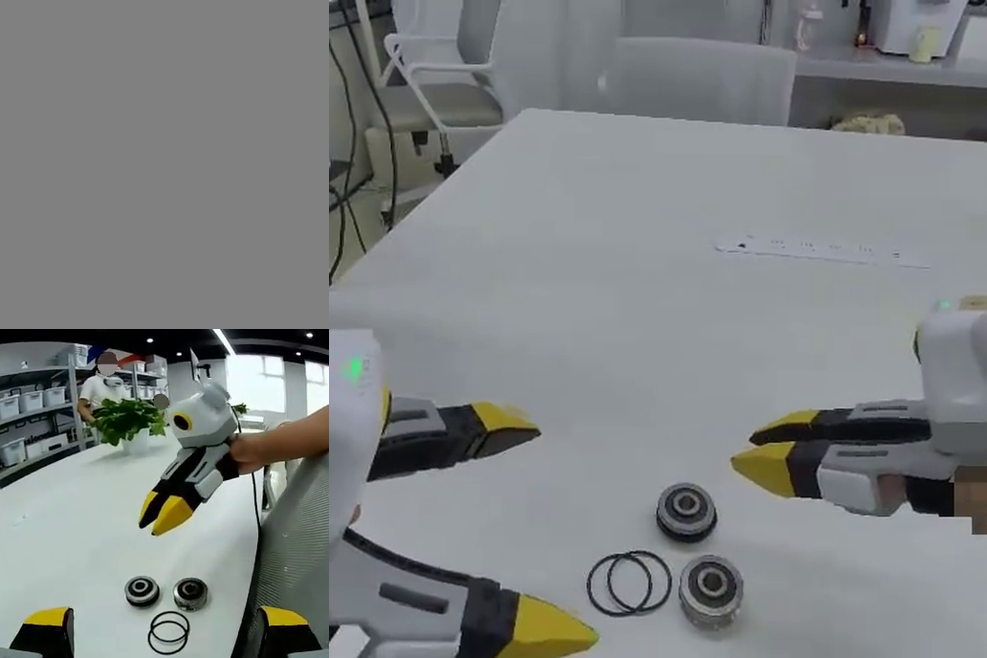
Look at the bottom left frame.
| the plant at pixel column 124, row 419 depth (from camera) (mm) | 894 |
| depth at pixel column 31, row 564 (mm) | 309 |
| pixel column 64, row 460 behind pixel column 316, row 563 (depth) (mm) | 1034 |
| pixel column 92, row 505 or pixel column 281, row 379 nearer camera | pixel column 92, row 505 |
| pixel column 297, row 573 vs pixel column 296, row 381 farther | pixel column 296, row 381 |
